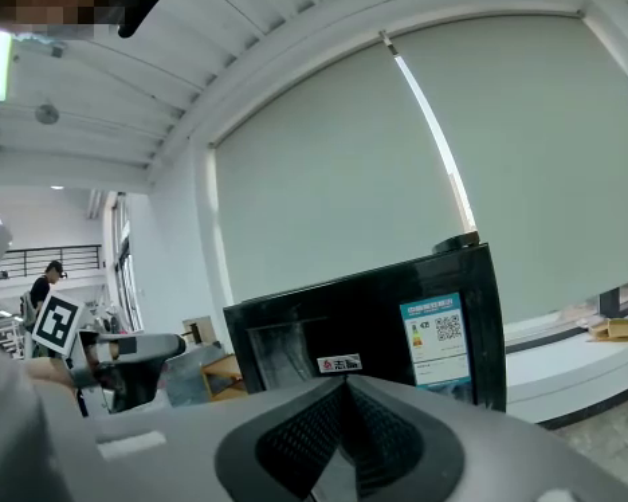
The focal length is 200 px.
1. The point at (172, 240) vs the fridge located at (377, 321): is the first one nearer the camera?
no
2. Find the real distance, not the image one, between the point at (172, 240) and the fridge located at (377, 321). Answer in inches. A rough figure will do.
My estimate is 83 inches.
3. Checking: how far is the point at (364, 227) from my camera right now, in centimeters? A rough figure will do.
The point at (364, 227) sits about 106 centimeters away.
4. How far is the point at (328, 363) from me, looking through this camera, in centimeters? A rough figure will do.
Close to 23 centimeters.
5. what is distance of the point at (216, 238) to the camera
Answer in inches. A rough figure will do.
Its depth is about 64 inches.
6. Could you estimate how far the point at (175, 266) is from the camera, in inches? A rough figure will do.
69 inches.
